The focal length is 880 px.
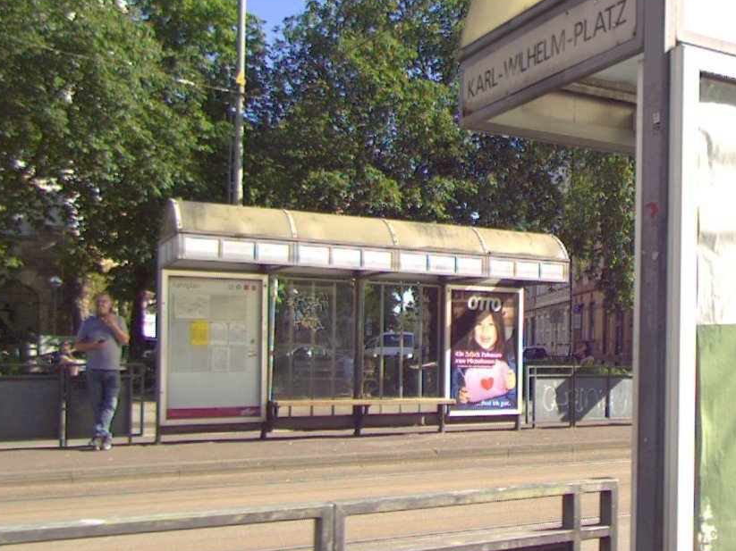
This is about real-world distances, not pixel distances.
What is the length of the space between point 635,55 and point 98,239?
24.9m

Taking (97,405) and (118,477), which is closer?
(118,477)

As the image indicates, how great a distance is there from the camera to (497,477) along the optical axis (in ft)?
30.4

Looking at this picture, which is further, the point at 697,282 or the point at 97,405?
the point at 97,405

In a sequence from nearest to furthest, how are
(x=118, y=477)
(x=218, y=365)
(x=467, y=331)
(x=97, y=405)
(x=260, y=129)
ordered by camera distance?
(x=118, y=477) → (x=97, y=405) → (x=218, y=365) → (x=467, y=331) → (x=260, y=129)

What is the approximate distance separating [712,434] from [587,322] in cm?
4916

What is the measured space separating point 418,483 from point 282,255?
10.8 feet

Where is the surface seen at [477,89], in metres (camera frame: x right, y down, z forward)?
(0.45, -0.73, 3.61)

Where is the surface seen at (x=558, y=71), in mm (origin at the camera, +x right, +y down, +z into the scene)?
(660, -680, 3026)

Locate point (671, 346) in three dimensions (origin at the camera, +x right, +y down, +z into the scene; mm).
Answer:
(894, 198, 2495)

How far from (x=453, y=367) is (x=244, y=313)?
311 centimetres

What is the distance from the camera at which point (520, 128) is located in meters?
3.94

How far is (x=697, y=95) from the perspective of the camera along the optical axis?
2.64 m

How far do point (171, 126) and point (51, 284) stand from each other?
1760cm

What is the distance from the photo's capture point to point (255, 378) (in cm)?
1184

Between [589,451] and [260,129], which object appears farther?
[260,129]

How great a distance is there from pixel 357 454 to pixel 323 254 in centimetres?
235

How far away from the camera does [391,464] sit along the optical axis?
10191 mm

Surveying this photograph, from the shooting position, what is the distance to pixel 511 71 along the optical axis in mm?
3352

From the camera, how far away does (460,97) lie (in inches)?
146

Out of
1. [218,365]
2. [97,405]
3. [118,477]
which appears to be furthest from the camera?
[218,365]

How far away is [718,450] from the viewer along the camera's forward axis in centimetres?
255

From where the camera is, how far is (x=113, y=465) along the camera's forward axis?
9.48m
